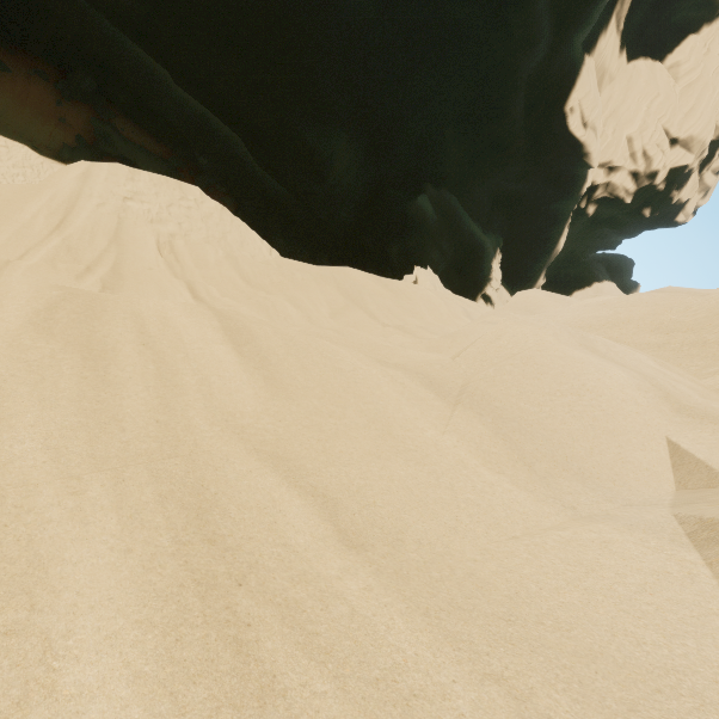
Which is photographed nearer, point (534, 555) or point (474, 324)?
point (534, 555)

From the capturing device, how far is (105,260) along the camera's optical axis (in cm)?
888

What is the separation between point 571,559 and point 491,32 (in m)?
33.9

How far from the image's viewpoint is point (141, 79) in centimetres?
2266

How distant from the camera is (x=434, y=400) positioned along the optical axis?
3.21 m

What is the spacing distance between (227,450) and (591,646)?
6.33 feet

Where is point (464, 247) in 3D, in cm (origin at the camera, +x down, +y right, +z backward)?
(-1086, 1019, -3712)

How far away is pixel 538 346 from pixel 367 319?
20.0ft

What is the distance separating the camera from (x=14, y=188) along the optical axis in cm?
1031

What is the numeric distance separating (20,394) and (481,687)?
2883mm

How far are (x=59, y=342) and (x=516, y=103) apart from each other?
37.1 meters

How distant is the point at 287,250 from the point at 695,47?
53386mm

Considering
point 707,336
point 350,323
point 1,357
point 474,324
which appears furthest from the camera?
point 350,323

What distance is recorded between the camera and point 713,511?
6.48 ft

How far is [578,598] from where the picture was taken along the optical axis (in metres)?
1.52

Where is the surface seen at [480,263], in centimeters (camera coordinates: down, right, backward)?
(-964, 1218, -3826)

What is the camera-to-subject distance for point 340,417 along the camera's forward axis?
2795 millimetres

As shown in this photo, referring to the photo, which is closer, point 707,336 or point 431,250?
point 707,336

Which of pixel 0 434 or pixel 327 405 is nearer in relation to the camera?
pixel 0 434

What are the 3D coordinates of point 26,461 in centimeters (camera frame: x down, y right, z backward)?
(52, -170, -197)

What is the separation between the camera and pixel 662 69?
4417cm

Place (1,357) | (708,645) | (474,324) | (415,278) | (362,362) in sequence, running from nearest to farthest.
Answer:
1. (708,645)
2. (1,357)
3. (362,362)
4. (474,324)
5. (415,278)

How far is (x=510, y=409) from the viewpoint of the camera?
3.13 m
